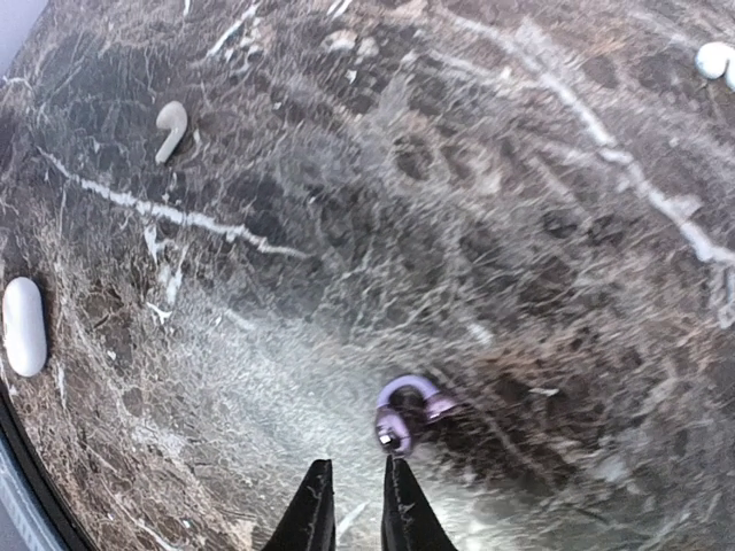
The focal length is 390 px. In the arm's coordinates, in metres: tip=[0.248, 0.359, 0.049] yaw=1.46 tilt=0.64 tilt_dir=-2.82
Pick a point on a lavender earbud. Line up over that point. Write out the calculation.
Lavender earbud: pixel (394, 436)
Going straight down, the gripper lands at: (358, 476)
Gap right in the picture: about 0.001 m
Gap up in the picture: about 0.001 m
Picture right, in the arm's axes = (cos(yaw), sin(yaw)) = (cos(1.46), sin(1.46)) = (0.111, 0.994)
Picture up, in the arm's axes = (-sin(yaw), cos(yaw)) = (-0.994, 0.111)
Move = gap right * picture right + gap up * picture up = 0.001 * (0.111, 0.994) + 0.001 * (-0.994, 0.111) = (-0.001, 0.001) m
Goal = tip + move = (0.248, 0.359) + (-0.001, 0.001) = (0.247, 0.360) m
Distance to move = sqrt((-0.001)^2 + 0.001^2) = 0.001 m
Lined up already (within 0.02 m)? 0.001 < 0.02, so yes
